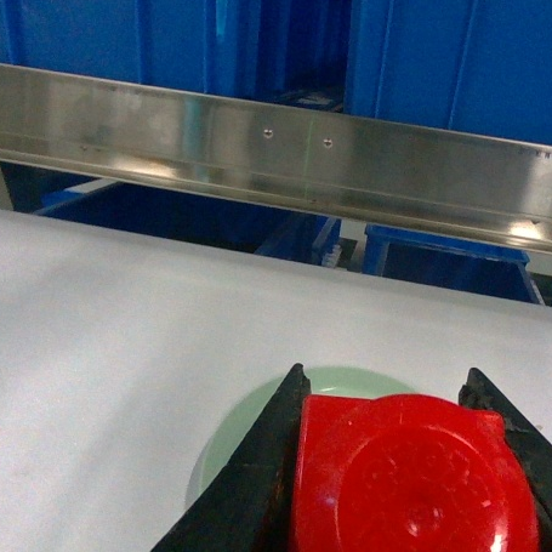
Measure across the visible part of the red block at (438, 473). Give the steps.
True span ≈ 3.2 cm
Edges: (295, 473), (523, 473)
Span in pixels = 523 - 295 = 228 px
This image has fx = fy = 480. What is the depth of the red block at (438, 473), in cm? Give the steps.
Depth = focal length · true span / span in pixels = 480 · 3.2 / 228 = 6.7 cm
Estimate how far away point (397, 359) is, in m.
0.434
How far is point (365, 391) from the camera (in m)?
0.378
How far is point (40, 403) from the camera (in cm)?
36.0
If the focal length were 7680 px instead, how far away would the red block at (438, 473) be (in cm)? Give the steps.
Depth = focal length · true span / span in pixels = 7680 · 3.2 / 228 = 107.8 cm
